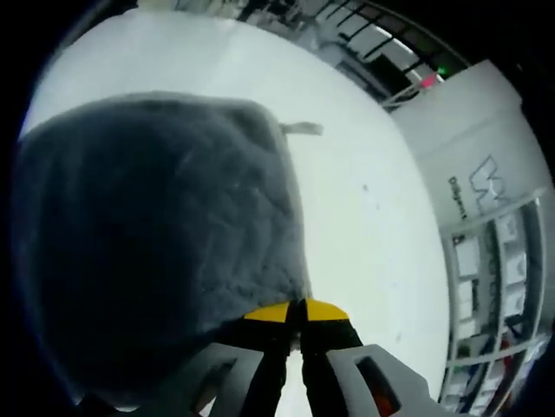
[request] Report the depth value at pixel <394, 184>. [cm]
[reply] Approximately 33.3 centimeters.
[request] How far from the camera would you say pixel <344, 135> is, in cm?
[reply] Estimated at 26.5 centimeters.
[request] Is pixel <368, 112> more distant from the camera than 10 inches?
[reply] Yes.
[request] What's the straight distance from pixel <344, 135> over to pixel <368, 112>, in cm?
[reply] That's roughly 28.0 centimeters.
